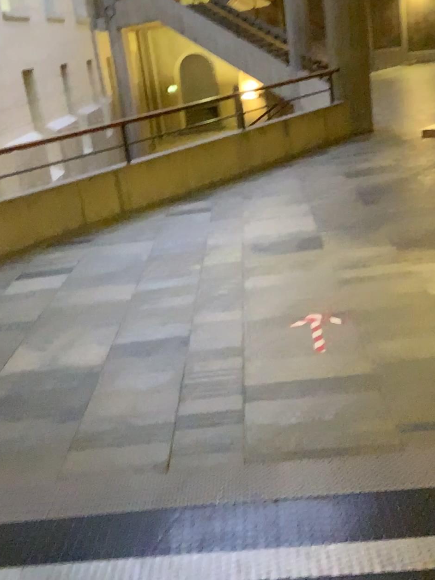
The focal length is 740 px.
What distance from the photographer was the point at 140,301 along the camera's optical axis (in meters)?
4.80

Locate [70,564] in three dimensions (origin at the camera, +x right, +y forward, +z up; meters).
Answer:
(-0.47, 2.36, -0.87)

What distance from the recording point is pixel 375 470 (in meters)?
2.71

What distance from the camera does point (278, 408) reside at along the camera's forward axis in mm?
3266

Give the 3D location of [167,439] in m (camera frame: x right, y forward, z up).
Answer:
(-0.21, 3.13, -0.63)

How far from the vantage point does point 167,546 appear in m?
2.42

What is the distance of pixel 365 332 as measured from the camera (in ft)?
12.9

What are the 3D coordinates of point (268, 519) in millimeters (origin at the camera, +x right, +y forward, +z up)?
(169, 2504, -765)

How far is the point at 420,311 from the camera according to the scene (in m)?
4.09

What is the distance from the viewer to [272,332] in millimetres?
4061

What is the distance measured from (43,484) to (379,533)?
50.8 inches

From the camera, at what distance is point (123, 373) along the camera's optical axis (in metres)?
3.83

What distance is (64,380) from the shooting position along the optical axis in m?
3.85
